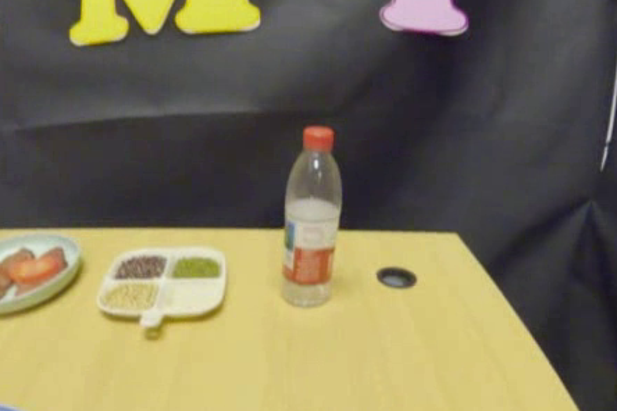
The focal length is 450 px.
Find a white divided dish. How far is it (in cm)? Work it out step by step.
Position in the image: (163, 295)
Endpoints: (98, 289), (225, 285)
Size in the image = √((225 − 98)² + (289 − 285)²) = 127 px
Actual size ≈ 16.7 cm
Distance = focal length × actual size / size in the image = 450 × 16.7 / 127 = 59.2 cm
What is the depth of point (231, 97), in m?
0.74
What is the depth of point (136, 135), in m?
0.77
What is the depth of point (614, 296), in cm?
67.9
